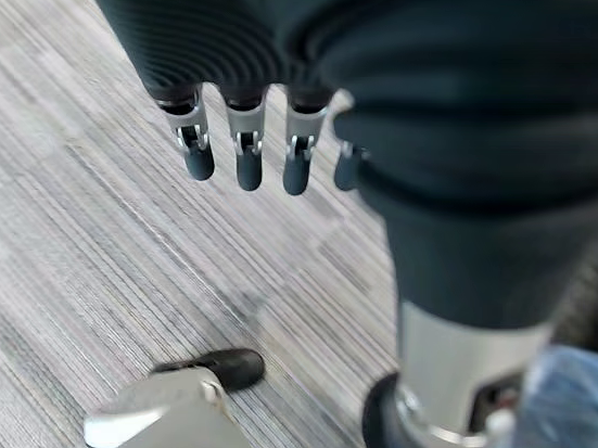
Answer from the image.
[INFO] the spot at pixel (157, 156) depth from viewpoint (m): 0.603
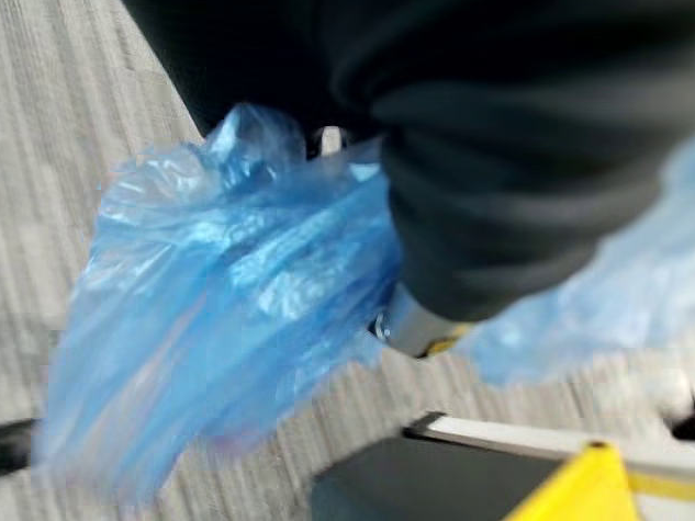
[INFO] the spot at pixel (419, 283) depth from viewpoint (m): 0.079
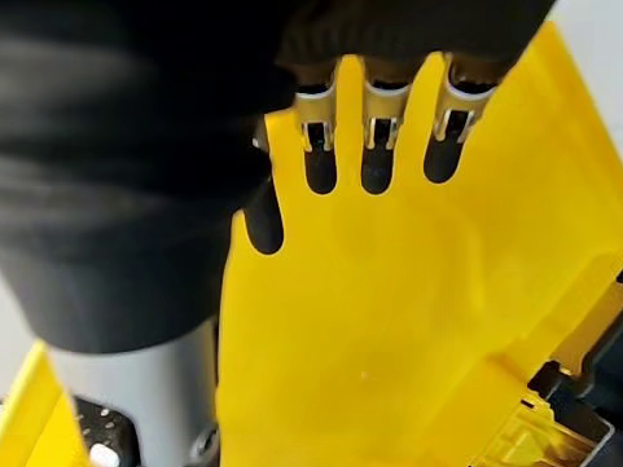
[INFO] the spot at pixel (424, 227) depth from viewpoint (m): 0.256
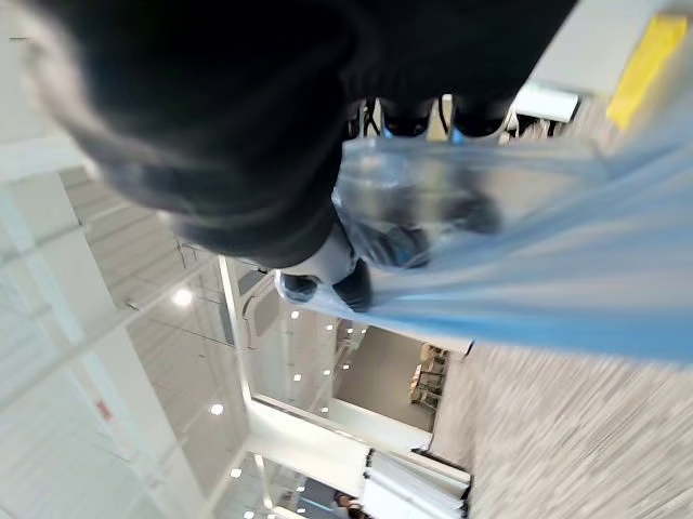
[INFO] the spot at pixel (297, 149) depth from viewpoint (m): 0.054
